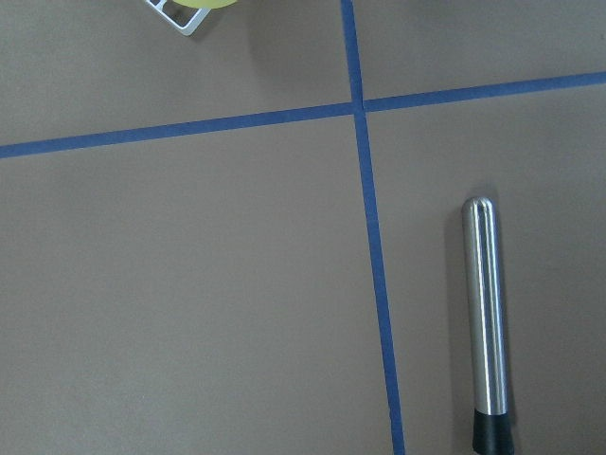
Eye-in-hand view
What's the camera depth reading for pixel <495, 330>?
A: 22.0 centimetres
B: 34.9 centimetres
B: 34.9 centimetres
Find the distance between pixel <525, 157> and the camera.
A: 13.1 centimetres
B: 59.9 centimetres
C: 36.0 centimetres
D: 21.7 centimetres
C: 36.0 centimetres
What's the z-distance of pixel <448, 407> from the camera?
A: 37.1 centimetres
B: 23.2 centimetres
A: 37.1 centimetres
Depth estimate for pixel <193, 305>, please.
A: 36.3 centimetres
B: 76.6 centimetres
A: 36.3 centimetres
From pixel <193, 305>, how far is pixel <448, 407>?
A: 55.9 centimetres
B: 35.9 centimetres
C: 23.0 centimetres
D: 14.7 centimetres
C: 23.0 centimetres
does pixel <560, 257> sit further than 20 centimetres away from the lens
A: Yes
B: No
A: Yes
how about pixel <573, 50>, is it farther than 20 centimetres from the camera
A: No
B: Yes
B: Yes
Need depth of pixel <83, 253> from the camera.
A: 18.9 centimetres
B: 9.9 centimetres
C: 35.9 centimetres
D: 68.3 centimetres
C: 35.9 centimetres
